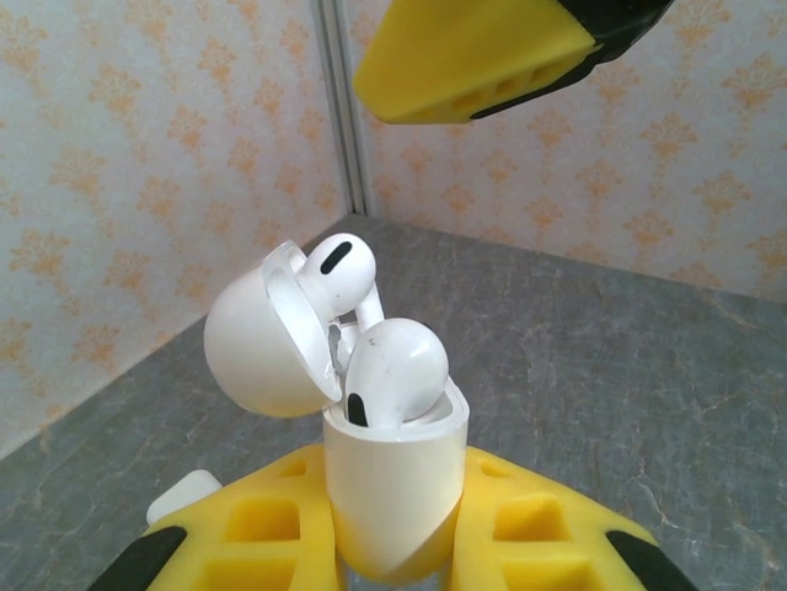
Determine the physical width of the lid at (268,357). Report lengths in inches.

~0.7 in

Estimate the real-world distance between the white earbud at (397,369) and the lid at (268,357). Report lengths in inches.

~0.7 in

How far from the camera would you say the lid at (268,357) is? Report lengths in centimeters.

~5.8 cm

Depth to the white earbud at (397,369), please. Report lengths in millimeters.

~67 mm

